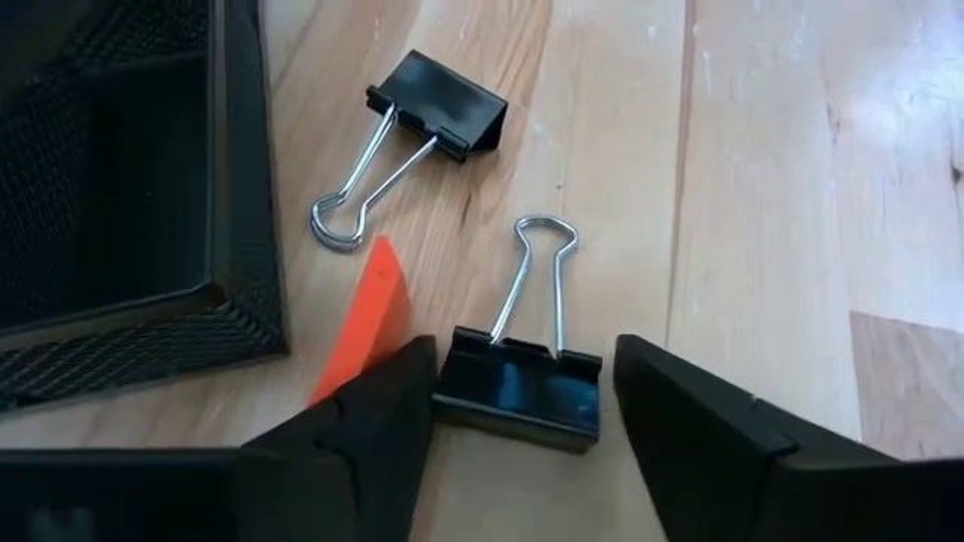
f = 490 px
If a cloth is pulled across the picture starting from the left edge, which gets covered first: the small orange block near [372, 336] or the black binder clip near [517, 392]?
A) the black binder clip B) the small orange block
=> B
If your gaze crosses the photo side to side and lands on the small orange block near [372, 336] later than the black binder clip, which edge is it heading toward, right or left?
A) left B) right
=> A
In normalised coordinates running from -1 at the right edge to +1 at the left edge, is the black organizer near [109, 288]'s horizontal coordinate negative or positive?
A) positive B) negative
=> A
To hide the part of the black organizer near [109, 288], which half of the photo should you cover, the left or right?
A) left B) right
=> A
